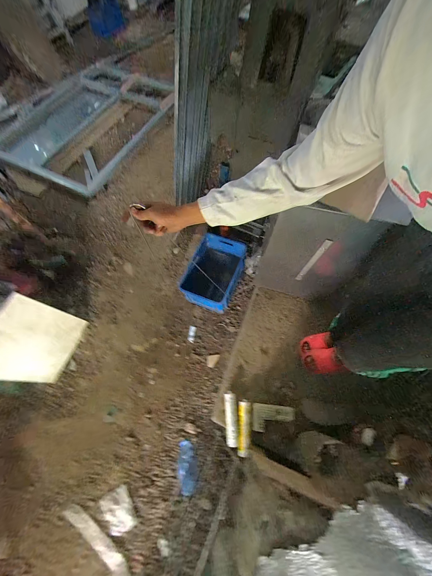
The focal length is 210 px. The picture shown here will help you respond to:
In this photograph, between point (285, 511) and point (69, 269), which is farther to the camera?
point (69, 269)

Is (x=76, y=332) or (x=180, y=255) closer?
(x=76, y=332)

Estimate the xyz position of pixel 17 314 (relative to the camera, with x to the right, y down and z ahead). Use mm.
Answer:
(-1183, 157, 1246)

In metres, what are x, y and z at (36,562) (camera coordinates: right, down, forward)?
(-0.988, 1.510, 1.149)

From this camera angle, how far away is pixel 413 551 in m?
0.498

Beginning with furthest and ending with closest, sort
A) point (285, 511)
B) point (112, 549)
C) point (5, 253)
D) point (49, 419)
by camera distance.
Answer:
point (5, 253) > point (49, 419) > point (112, 549) > point (285, 511)

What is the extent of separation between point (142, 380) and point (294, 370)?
1.042m

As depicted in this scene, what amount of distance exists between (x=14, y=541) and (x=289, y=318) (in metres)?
2.054

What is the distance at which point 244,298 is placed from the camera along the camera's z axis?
1683 millimetres

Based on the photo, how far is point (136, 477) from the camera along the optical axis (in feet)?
4.160

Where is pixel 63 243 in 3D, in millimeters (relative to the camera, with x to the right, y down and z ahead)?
(-1270, -371, 1732)

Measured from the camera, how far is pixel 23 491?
1.275 m

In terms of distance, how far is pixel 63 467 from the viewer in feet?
4.287

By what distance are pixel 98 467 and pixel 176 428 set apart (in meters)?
0.523

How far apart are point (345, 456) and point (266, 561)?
0.558m

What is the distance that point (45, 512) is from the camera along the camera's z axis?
4.011 feet

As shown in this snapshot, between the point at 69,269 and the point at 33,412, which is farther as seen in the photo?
the point at 69,269

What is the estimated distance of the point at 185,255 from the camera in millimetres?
1938

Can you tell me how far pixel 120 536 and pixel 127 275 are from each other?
1670mm

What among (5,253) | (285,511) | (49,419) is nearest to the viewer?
(285,511)

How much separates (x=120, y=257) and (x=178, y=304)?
68.7cm

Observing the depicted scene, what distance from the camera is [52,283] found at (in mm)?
1658

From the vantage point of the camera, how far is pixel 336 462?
852 mm
